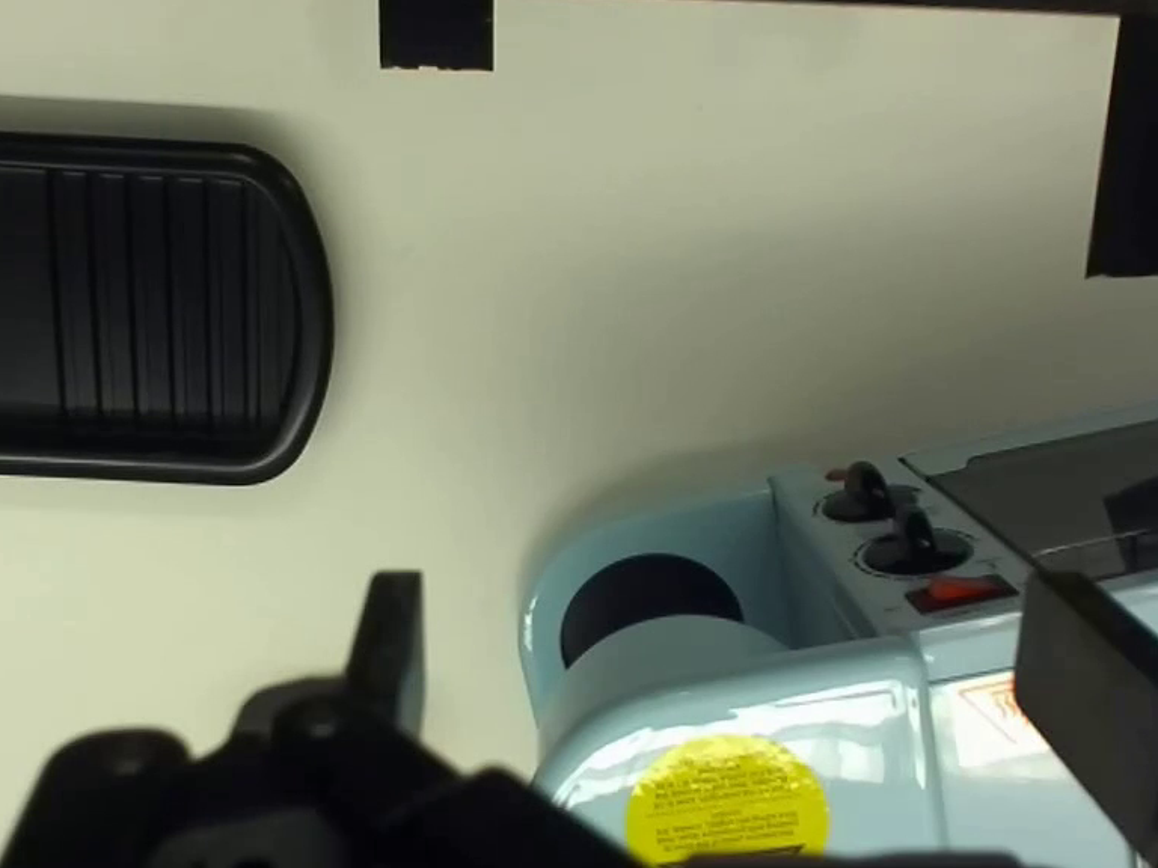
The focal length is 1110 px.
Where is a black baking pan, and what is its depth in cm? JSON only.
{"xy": [38, 305], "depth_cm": 52.0}
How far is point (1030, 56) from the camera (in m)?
0.487
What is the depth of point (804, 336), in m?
0.523
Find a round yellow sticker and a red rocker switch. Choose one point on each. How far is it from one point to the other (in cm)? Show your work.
Round yellow sticker: at (729, 796), depth ≈ 35.5 cm
Red rocker switch: at (959, 592), depth ≈ 35.8 cm
Difference in the image plane ≈ 9.9 cm
Depth difference = 35.8 - 35.5 = 0.3 cm
Distance = sqrt(difference in the image plane^2 + depth difference^2) = sqrt(9.9^2 + 0.3^2) = 9.9 cm
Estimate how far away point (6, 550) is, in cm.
56.2
